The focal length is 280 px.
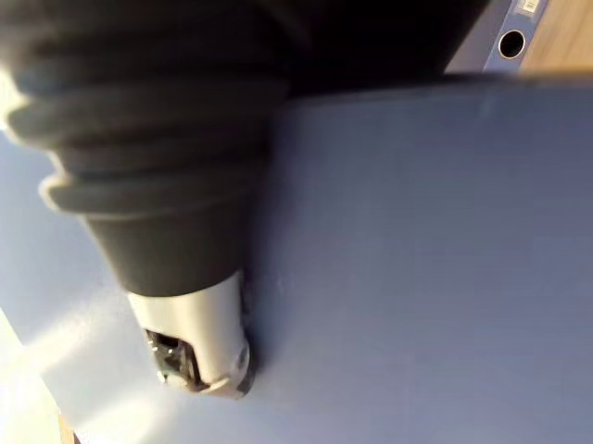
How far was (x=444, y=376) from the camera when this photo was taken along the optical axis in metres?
0.07

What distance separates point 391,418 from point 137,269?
0.09 metres

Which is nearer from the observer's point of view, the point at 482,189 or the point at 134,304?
the point at 482,189

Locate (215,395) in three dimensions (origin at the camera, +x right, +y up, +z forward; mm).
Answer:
(-34, -76, 130)

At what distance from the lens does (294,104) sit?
67 millimetres

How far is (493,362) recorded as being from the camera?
0.07 metres

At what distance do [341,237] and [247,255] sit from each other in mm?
30

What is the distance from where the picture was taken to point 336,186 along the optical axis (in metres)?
0.07

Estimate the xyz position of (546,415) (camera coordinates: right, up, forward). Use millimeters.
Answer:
(64, -46, 67)

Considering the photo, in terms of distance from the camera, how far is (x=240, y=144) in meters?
0.06

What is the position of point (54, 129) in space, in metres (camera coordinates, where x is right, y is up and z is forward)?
(-0.044, 0.019, 0.053)

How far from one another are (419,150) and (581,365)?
0.06 meters

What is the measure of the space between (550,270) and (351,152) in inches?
1.90

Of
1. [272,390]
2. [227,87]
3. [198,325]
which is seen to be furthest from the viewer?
[272,390]

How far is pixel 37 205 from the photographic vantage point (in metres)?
0.11

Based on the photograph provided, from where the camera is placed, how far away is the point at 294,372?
0.10 meters

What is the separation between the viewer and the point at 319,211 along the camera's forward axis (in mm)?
73

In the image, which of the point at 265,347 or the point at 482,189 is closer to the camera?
the point at 482,189

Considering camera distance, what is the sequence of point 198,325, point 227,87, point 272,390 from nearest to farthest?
point 227,87 → point 198,325 → point 272,390

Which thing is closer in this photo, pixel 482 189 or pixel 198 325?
pixel 482 189

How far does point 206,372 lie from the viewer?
8.8cm

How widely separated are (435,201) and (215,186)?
4.8 centimetres

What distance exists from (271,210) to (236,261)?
0.02 metres
